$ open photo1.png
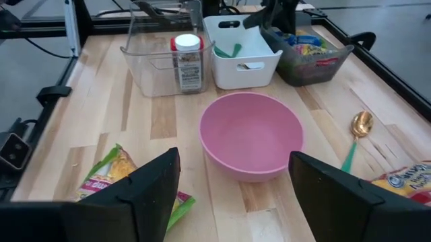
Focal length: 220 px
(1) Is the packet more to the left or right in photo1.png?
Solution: Right
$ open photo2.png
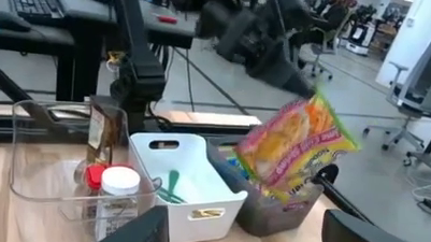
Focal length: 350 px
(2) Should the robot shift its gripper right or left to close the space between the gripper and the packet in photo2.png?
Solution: Right
